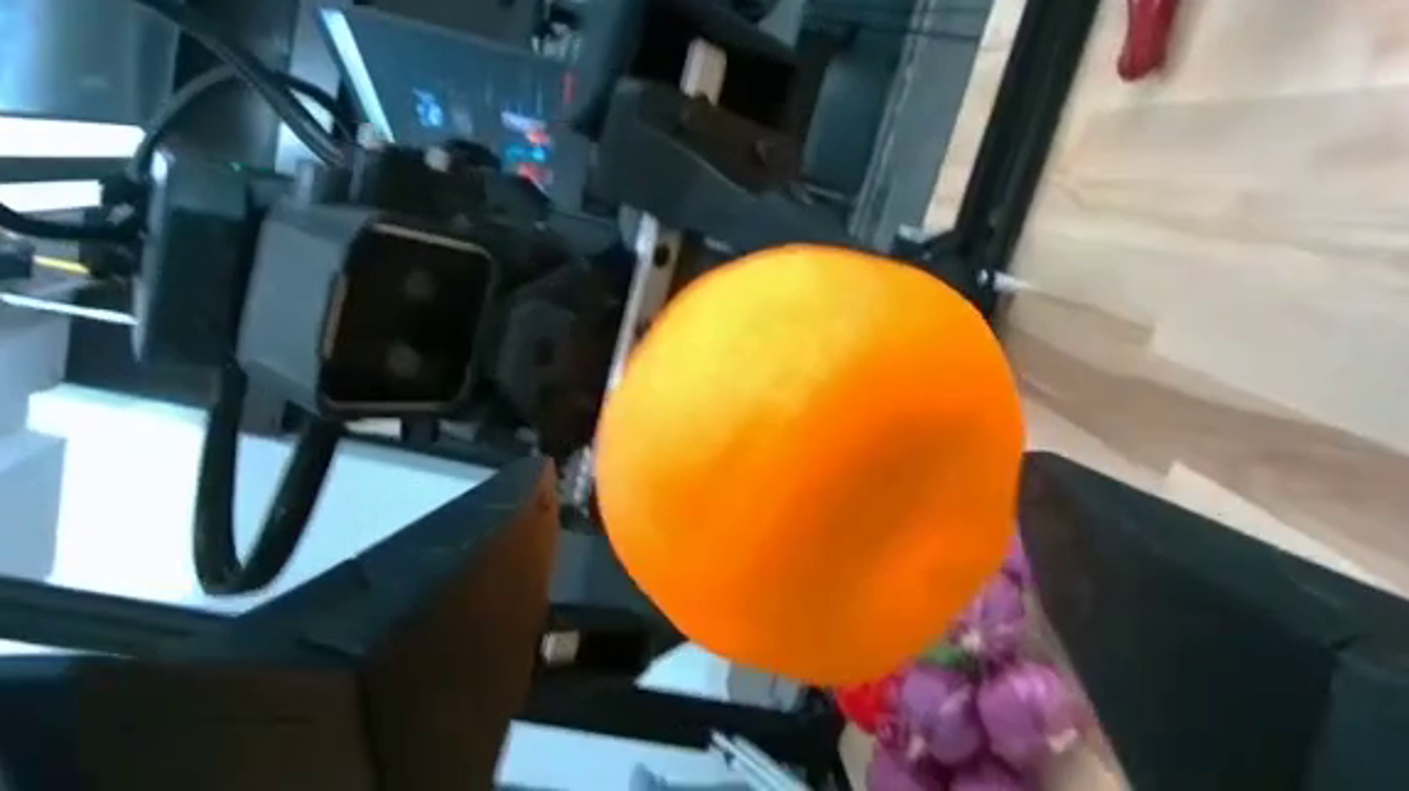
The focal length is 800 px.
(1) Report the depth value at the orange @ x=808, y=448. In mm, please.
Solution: Its depth is about 123 mm.
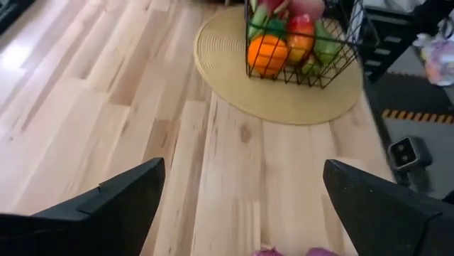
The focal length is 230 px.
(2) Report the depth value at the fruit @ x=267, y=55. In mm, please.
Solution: Its depth is about 400 mm.
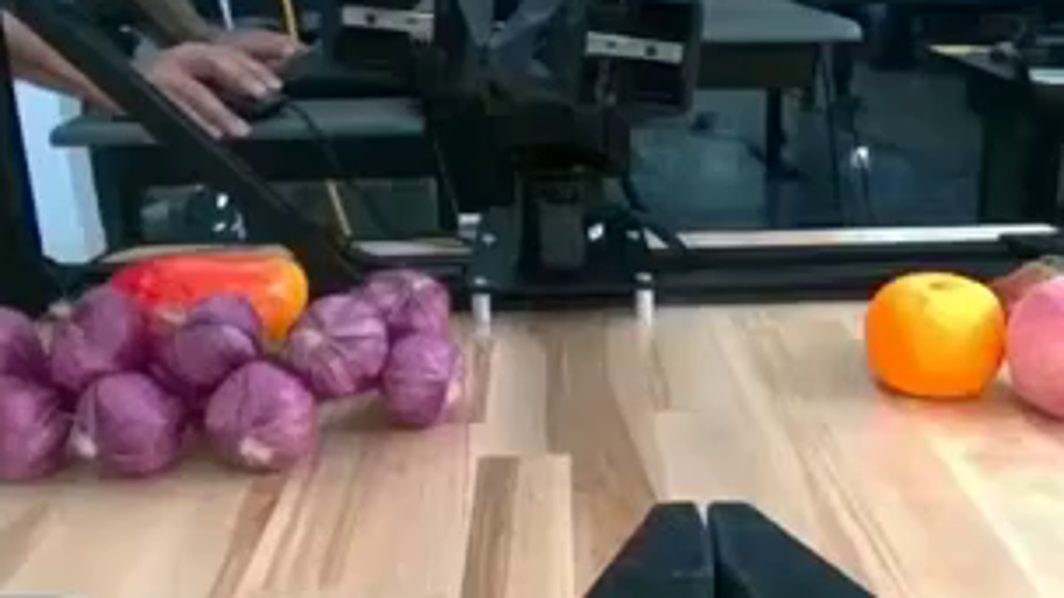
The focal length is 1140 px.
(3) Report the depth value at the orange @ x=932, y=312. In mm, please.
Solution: Its depth is about 603 mm.
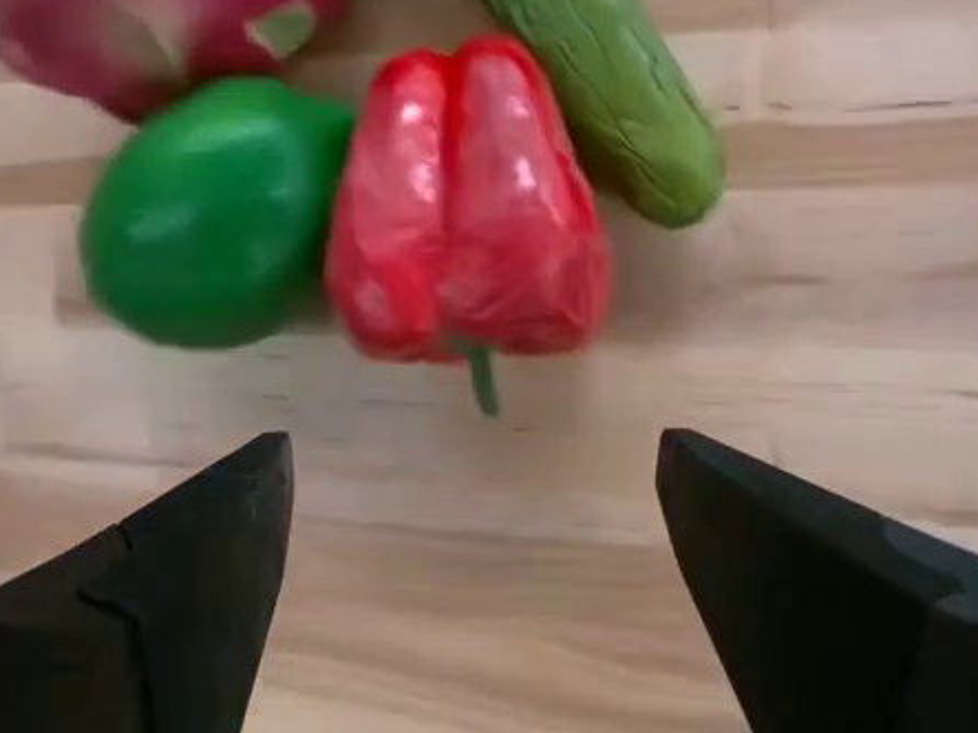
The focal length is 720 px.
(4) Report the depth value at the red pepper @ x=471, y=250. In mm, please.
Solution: Its depth is about 155 mm.
